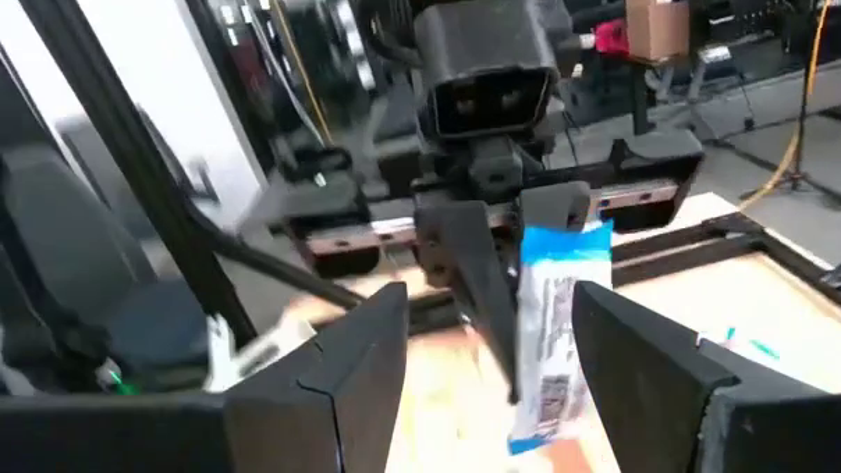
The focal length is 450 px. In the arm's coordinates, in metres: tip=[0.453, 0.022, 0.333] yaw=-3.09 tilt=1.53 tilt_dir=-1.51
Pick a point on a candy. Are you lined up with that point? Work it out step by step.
Candy: pixel (556, 320)
Spot straight below the gripper: below the picture
Gap right in the picture ≈ 0.016 m
Gap up in the picture ≈ 0.030 m
Picture right, in the arm's axes = (cos(yaw), sin(yaw)) = (cos(-3.09), sin(-3.09)) = (-0.999, -0.052)
Picture up, in the arm's axes = (-sin(yaw), cos(yaw)) = (0.052, -0.999)
Move = gap right · picture right + gap up · picture up = 0.016 · (-0.999, -0.052) + 0.030 · (0.052, -0.999) = (-0.014, -0.031) m
Target = tip + move = (0.453, 0.022) + (-0.014, -0.031) = (0.439, -0.009) m
Length of the move = √((-0.014)² + (-0.031)²) = 0.034 m
Lined up (within 0.02 m)? 0.034 ≥ 0.02, so no
